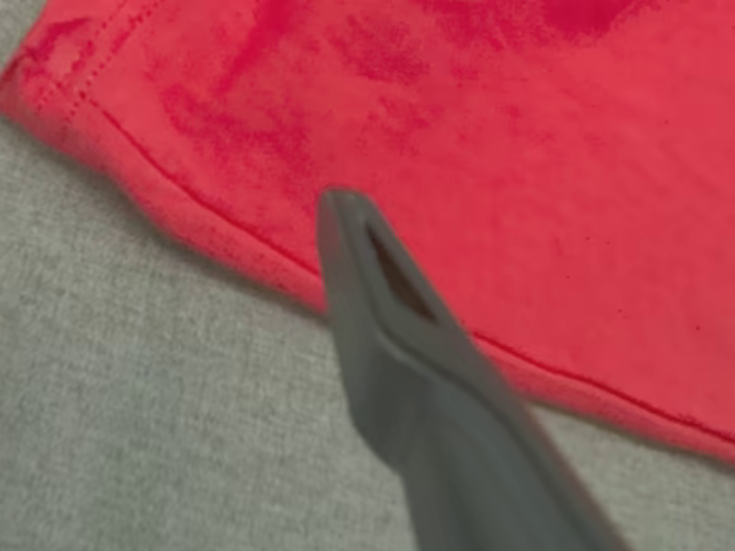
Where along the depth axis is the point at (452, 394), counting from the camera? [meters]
0.081 m

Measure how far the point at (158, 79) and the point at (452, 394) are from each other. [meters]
0.092 m

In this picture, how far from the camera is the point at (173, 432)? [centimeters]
14.4 cm

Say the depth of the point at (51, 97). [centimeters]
13.5 cm

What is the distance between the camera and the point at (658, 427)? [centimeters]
19.6 cm

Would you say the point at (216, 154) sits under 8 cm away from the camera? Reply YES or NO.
NO

